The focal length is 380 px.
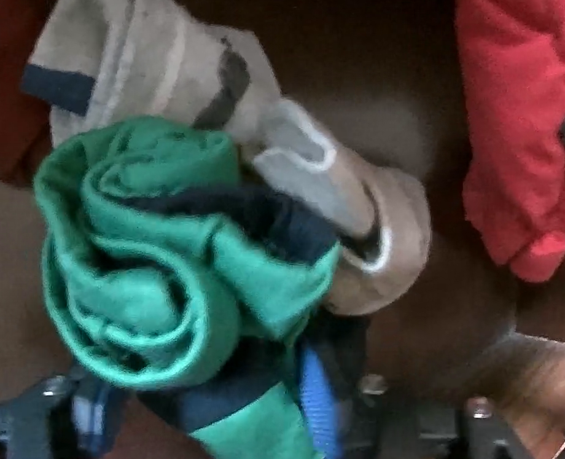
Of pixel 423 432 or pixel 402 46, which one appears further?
pixel 402 46

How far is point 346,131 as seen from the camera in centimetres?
14.2

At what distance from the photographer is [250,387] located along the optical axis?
78 millimetres

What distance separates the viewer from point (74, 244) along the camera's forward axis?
58 mm

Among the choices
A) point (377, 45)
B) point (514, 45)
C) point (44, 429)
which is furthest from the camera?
point (377, 45)

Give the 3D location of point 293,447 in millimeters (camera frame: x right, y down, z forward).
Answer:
(5, 57, 87)

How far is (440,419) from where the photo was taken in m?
0.072

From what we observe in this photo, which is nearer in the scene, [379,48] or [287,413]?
[287,413]

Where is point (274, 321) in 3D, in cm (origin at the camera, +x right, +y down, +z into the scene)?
(-0.1, 1.8, 7.4)

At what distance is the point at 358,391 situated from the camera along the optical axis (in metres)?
0.078

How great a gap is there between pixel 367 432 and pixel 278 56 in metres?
0.121

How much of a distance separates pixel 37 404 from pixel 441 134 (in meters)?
0.183

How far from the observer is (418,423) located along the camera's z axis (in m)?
0.068

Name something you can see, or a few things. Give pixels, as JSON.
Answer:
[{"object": "bright red fleecy roll", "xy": [537, 55]}]

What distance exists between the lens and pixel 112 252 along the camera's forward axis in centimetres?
6.1

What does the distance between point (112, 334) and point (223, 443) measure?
0.142 ft

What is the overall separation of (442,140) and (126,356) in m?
0.160

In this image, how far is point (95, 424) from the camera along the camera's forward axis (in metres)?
0.065
